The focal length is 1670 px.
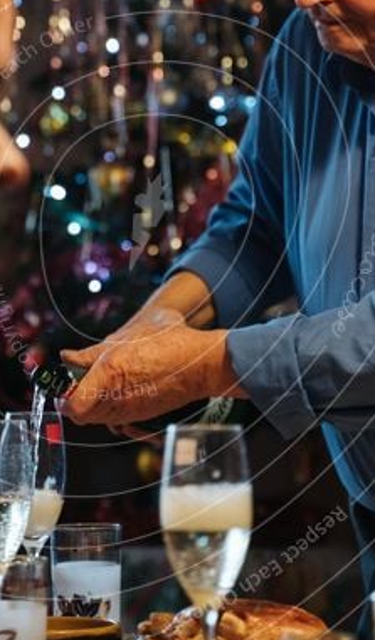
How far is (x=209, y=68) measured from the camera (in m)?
4.62

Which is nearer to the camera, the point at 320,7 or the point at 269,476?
the point at 320,7

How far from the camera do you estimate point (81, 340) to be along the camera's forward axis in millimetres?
4409

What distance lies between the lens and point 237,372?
204 cm

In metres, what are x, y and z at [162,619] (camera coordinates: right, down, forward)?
(-0.03, 0.30, 1.72)

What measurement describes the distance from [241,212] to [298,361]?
689 mm

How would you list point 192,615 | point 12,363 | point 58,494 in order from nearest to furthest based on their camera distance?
point 192,615 → point 58,494 → point 12,363

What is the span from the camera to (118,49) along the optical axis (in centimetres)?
478

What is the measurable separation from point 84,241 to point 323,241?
1951 mm

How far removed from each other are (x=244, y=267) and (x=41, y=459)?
2.52 feet

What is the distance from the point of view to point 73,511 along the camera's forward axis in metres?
4.65

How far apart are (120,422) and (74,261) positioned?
2197 millimetres

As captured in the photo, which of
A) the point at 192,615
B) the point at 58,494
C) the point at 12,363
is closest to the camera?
the point at 192,615

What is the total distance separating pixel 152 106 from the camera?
4600 millimetres

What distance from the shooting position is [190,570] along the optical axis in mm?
1337

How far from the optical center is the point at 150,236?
4599mm

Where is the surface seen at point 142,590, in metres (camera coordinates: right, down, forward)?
(-0.13, 0.78, 4.87)

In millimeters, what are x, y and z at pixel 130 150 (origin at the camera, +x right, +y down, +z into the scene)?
(-158, -470, 4622)

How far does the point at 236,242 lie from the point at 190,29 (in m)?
2.30

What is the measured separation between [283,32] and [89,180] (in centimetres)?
202

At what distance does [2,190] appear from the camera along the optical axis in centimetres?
496

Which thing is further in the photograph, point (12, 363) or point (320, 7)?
point (12, 363)

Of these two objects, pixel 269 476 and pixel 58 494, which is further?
pixel 269 476
